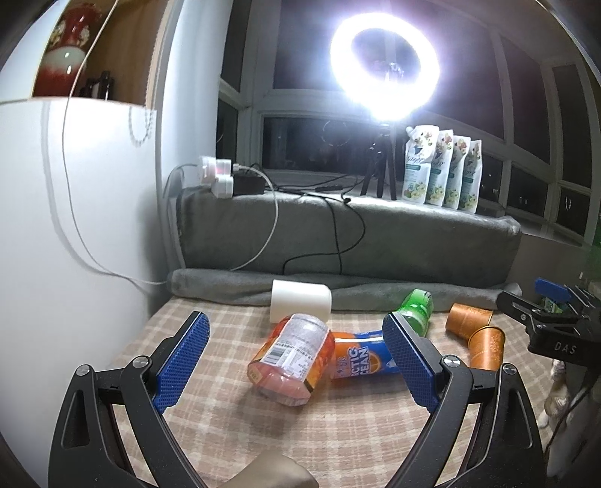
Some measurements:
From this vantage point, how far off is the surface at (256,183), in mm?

~418 millimeters.

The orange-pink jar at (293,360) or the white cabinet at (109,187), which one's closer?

The orange-pink jar.

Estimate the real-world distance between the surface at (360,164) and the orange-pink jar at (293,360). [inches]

~43.1 inches.

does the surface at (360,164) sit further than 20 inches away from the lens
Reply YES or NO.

YES.

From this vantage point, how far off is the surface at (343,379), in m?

~0.273 meters.

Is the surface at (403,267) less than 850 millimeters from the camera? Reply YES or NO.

YES.

